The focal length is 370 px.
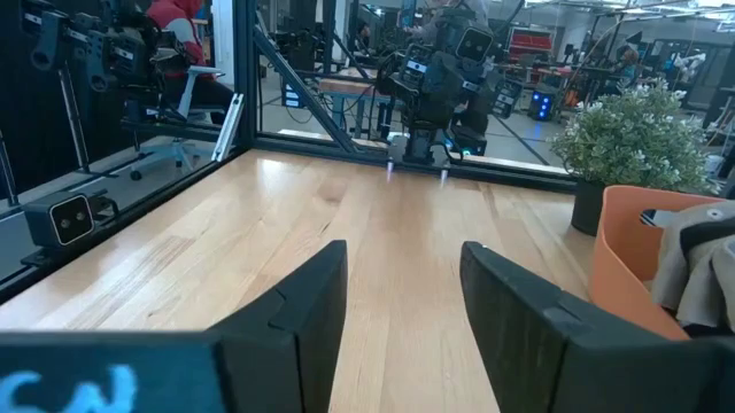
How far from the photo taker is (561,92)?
3.116 m

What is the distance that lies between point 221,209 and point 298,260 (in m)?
0.169

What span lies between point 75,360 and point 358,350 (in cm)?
29.6

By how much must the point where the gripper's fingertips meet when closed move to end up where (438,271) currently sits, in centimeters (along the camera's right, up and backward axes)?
(7.2, -5.6, -32.3)

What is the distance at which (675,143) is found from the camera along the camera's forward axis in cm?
45.3

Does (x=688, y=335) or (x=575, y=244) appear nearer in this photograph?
(x=688, y=335)

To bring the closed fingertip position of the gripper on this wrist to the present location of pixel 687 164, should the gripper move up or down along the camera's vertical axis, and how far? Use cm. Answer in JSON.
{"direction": "up", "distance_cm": 7.1}

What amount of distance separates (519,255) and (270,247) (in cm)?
31.8

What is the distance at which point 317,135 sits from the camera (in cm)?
83.6

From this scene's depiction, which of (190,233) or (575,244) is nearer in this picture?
(190,233)

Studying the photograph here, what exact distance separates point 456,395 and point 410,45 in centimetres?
46.1

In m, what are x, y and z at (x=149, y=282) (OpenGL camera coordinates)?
(-0.212, -0.074, -0.362)

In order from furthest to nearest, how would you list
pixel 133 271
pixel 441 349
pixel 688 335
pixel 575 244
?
pixel 575 244 > pixel 133 271 > pixel 441 349 > pixel 688 335

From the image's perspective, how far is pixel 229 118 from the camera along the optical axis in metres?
0.724

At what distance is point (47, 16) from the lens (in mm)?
553

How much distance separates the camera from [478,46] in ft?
1.833

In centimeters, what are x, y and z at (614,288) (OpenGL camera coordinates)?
(23.9, -7.8, -35.6)

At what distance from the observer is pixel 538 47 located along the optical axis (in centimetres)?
307.8

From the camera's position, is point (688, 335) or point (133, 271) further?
point (133, 271)

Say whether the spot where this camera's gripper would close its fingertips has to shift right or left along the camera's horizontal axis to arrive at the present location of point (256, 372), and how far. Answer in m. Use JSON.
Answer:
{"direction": "left", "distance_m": 0.024}

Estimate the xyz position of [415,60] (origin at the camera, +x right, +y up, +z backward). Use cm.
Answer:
(7.2, 21.8, -55.2)

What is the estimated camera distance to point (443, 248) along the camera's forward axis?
1.591ft

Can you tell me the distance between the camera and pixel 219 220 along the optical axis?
0.488 metres

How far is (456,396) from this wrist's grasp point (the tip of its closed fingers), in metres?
0.216

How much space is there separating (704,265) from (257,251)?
0.395 meters

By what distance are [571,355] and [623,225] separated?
1.440 feet

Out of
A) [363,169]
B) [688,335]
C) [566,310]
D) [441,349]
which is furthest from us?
[363,169]
